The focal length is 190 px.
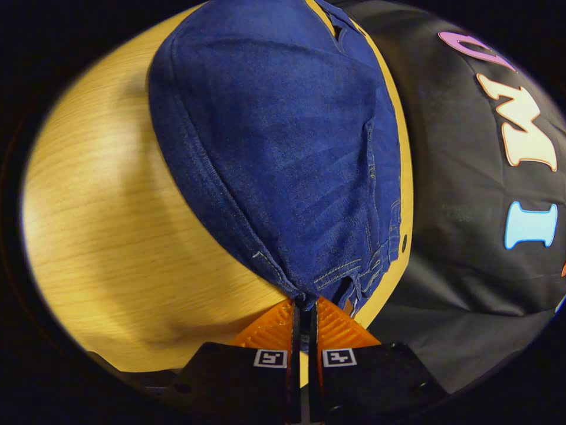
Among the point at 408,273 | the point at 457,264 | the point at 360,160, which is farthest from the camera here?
the point at 408,273

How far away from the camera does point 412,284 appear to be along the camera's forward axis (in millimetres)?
559

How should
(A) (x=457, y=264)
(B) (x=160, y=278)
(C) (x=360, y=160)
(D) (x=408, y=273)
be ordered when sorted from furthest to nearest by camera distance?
1. (D) (x=408, y=273)
2. (A) (x=457, y=264)
3. (C) (x=360, y=160)
4. (B) (x=160, y=278)

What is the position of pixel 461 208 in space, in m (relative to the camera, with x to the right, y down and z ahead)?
(0.550, -0.019, 0.396)

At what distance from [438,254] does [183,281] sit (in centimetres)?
74.2

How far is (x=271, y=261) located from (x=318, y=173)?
7.1 centimetres

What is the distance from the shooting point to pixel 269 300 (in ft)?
0.350

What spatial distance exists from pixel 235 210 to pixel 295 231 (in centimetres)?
4.1

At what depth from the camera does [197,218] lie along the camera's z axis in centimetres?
8.0

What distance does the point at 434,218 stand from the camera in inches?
19.15

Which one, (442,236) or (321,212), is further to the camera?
(442,236)

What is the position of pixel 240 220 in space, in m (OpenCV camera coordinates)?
(-0.020, 0.004, 0.088)

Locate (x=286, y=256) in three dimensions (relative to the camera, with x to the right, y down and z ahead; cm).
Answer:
(0.2, 2.8, 10.5)

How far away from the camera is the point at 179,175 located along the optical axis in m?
0.072

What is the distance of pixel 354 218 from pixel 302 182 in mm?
64

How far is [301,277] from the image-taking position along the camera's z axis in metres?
0.113

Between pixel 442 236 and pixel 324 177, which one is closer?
pixel 324 177

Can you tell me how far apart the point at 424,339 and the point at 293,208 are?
2.403ft

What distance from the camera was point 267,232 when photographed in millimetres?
97

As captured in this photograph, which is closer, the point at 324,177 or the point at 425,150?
the point at 324,177

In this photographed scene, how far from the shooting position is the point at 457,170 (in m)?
0.382

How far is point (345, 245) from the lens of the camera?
0.143 m

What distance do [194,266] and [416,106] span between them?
0.744m
